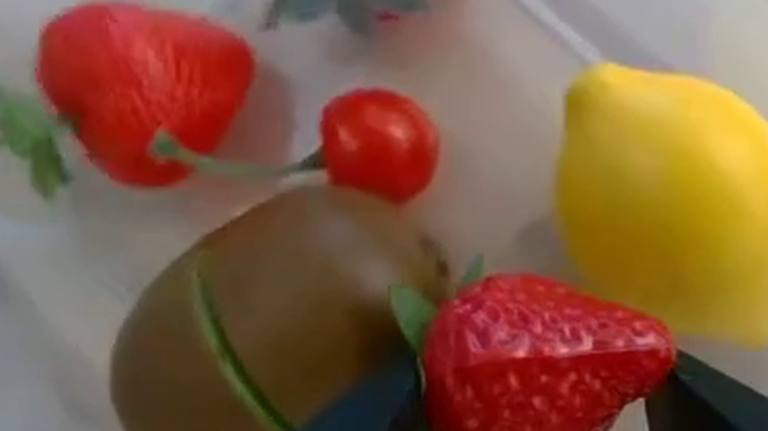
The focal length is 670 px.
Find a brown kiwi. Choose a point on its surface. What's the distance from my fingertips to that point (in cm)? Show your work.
Where the fingertips would meet: at (547, 374), depth ≈ 10.9 cm
Brown kiwi: at (309, 259), depth ≈ 11.5 cm
Ahead = object depth − fingertip depth = 11.5 − 10.9 = 0.6 cm
Right of the fingertips ≈ -4.0 cm
Down from the fingertips ≈ -1.9 cm
Distance = √(ahead² + right² + down²) = √(0.6² + (-4.0)² + (-1.9)²) = 4.5 cm
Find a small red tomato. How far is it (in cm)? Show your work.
Location: (376, 128)
Opposite edges: (321, 125), (435, 159)
Size in pixels = √((435 − 321)² + (159 − 125)²) = 119 px
Actual size ≈ 2.5 cm
Distance from the camera = focal length × actual size / size in pixels = 670 × 2.5 / 119 = 14.1 cm
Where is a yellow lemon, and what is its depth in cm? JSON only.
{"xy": [678, 179], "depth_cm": 11.5}
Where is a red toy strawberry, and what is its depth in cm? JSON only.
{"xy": [144, 66], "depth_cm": 13.4}
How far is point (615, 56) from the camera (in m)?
0.165
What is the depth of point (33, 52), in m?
0.168
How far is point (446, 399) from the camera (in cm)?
9.2
